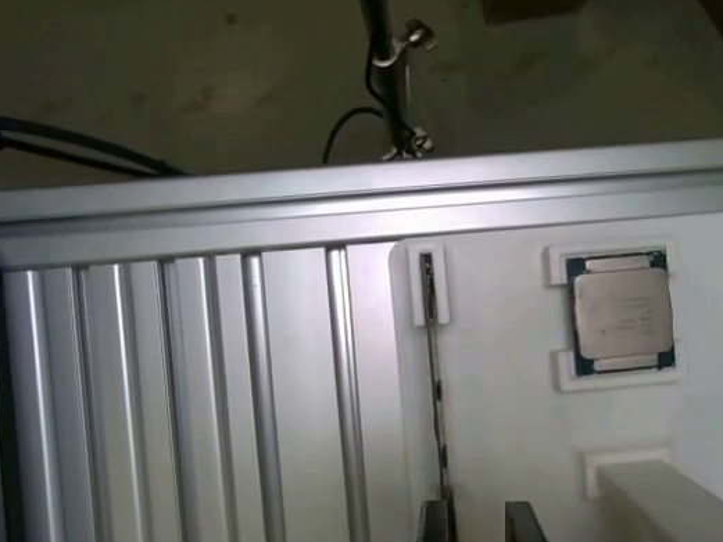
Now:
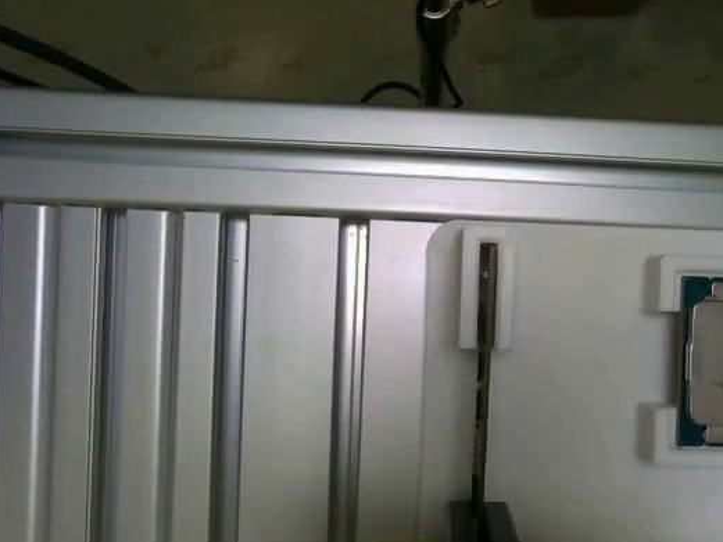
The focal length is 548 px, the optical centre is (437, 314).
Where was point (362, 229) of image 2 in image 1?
[342, 251]
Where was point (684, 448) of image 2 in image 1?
[581, 377]
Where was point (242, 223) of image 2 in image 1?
[256, 258]
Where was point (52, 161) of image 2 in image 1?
[117, 232]
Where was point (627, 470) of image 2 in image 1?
[546, 398]
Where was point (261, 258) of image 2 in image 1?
[272, 282]
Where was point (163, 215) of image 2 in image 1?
[200, 260]
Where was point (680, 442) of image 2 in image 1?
[578, 374]
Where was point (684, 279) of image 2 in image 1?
[567, 260]
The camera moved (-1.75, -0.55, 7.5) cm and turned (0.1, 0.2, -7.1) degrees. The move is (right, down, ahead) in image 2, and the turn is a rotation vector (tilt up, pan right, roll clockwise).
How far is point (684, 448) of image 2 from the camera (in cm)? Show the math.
In image 1: (581, 377)
Lens distortion: small
Without the rotation = (581, 377) rotated by (-0.1, -0.2, 7.1) degrees = (570, 395)
Disparity in x = 570 - 684 = -114 px
Pixels from centre = 570 - 437 = 133 px
Depth = (focal length · move right - pixels from centre · move ahead) / disparity = (548 · (-1.75) - 133 · 7.5) / (-114) = (-959 - 997.5) / (-114) = -1956.5 / (-114) = 17.2 cm
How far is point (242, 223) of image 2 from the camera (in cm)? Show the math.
In image 1: (256, 258)
Lens distortion: small
Without the rotation = (256, 258) rotated by (-0.1, -0.2, 7.1) degrees = (262, 237)
Disparity in x = 262 - 242 = 20 px
Pixels from centre = 262 - 437 = -175 px
Depth = (focal length · move right - pixels from centre · move ahead) / disparity = (548 · (-1.75) - (-175) · 7.5) / 20 = (-959 - (-1312.5)) / 20 = 353.5 / 20 = 17.7 cm
